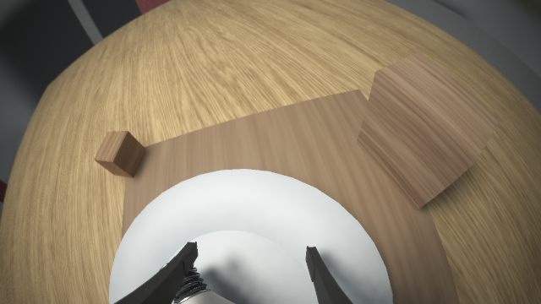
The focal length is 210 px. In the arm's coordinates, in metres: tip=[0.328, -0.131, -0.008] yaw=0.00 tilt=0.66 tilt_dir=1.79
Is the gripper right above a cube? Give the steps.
Cube: pixel (120, 154)
Spot straight below the gripper: (259, 256)
Offset right in the picture ≈ -0.140 m
Offset up in the picture ≈ 0.079 m
Picture right, in the arm's axes = (cos(yaw), sin(yaw)) = (cos(0.00), sin(0.00)) = (1.000, 0.000)
Picture up, in the arm's axes = (-sin(yaw), cos(yaw)) = (0.000, 1.000)
Move = offset right × picture right + offset up × picture up = -0.140 × (1.000, 0.000) + 0.079 × (0.000, 1.000) = (-0.140, 0.079) m
Goal = tip + move = (0.328, -0.131) + (-0.140, 0.079) = (0.188, -0.052) m
Distance to move = √((-0.140)² + 0.079²) = 0.161 m
Lined up (within 0.02 m)? 0.161 ≥ 0.02, so no
